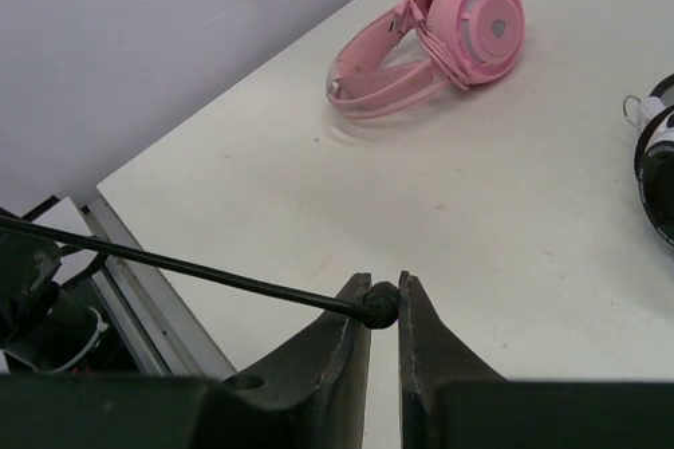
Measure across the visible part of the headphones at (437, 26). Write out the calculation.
Physical size: about 20.9 cm
Edges: (335, 60), (520, 0)
Size in the image = sqrt((520 - 335)^2 + (60 - 0)^2) = 194 px
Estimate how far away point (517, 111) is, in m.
0.49
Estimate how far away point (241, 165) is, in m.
0.59
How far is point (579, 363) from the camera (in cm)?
30.9
